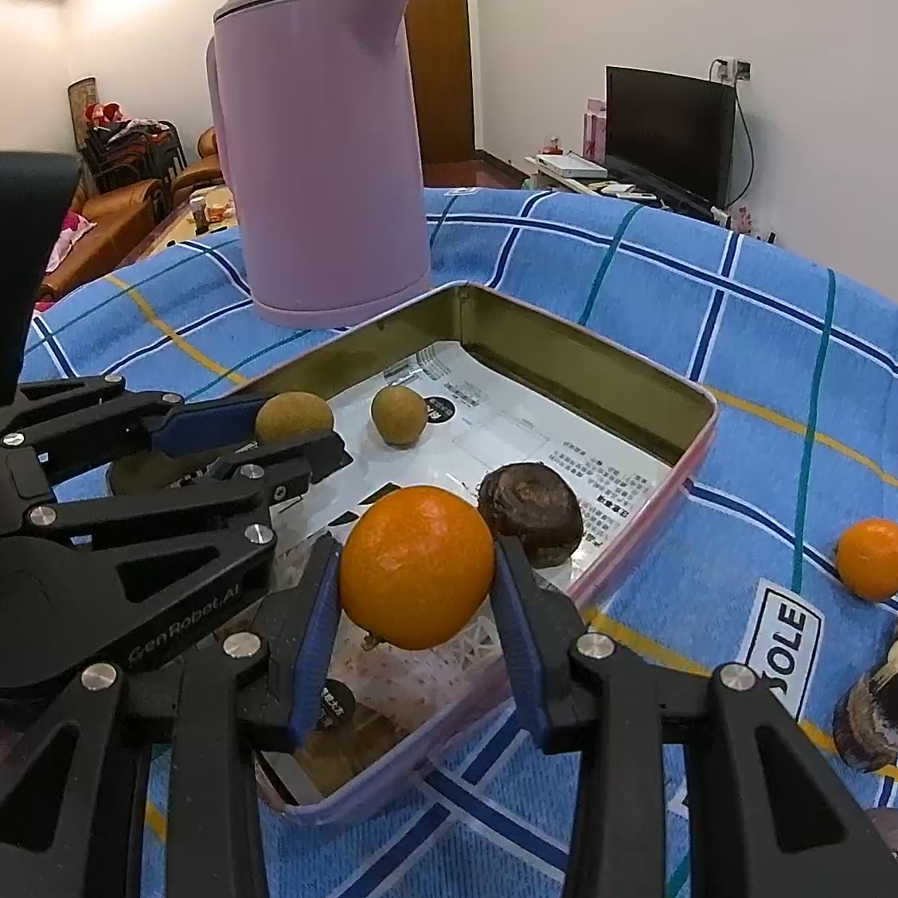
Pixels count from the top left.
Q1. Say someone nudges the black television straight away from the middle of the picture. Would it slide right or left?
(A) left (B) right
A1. B

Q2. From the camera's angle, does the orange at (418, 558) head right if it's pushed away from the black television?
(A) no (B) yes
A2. A

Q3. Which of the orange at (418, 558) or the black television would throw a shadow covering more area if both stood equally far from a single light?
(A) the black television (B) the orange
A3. A

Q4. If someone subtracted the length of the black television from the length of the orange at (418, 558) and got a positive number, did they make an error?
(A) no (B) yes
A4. B

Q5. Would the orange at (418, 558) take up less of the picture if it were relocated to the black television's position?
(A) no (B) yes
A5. B

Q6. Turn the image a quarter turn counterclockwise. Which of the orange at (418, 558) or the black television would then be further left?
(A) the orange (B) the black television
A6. B

